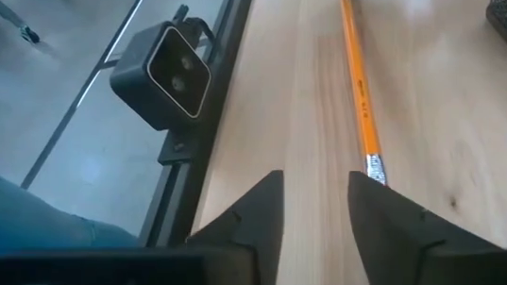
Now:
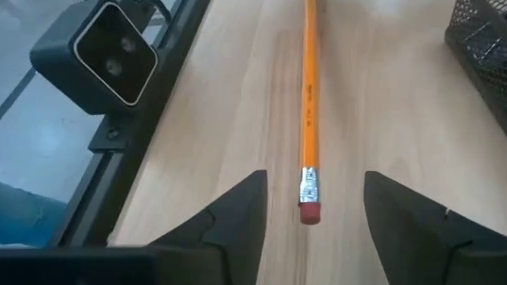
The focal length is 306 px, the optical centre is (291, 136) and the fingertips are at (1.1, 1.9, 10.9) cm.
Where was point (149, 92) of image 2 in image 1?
[207, 105]
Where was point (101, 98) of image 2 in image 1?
[169, 114]
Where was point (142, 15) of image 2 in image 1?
[193, 37]
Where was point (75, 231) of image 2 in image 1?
[157, 236]
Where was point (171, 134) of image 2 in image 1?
[230, 142]
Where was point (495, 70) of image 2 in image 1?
out of view
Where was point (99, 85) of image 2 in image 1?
[168, 101]
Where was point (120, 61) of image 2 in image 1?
[182, 78]
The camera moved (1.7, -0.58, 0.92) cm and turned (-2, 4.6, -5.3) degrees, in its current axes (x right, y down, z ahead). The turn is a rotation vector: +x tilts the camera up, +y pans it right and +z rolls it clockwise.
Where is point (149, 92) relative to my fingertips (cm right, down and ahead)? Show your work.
Same point in image 1: (207, 105)
Lens distortion: small
Corrected for the turn = (207, 105) rotated by (2, -4.6, 5.3) degrees = (183, 84)
Shift in x = 183 - 149 = 34 px
Pixels from centre = 183 - 291 = -108 px
Depth = (focal length * move right - pixels from centre * move ahead) / shift = (306 * 1.7 - (-108) * 0.92) / 34 = (520.2 - (-99.36)) / 34 = 619.56 / 34 = 18.2 cm
Right of the camera = (x - centre x) * depth / focal length = (149 - 291) * 18.2 / 306 = -8.4 cm
Down from the camera = (y - centre y) * depth / focal length = (92 - 136) * 18.2 / 306 = -2.6 cm
Offset = (right, down, depth) - fingertips = (-8.4, -2.6, 18.2) - (1.1, 1.9, 10.9) = (-9.5, -4.5, 7.3) cm
Between the fingers? no
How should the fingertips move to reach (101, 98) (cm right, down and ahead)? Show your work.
Same point in image 1: (169, 114)
Lens distortion: small
Corrected for the turn = (169, 114) rotated by (2, -4.6, 5.3) degrees = (142, 89)
Shift in x = 142 - 101 = 41 px
Pixels from centre = 142 - 291 = -149 px
Depth = (focal length * move right - pixels from centre * move ahead) / shift = (306 * 1.7 - (-149) * 0.92) / 41 = (520.2 - (-137.08)) / 41 = 657.28 / 41 = 16.0 cm
Right of the camera ~ -10.1 cm
Down from the camera ~ -2.0 cm
Offset = (right, down, depth) - fingertips = (-10.1, -2.0, 16.0) - (1.1, 1.9, 10.9) = (-11.2, -3.9, 5.1) cm
Between the fingers? no
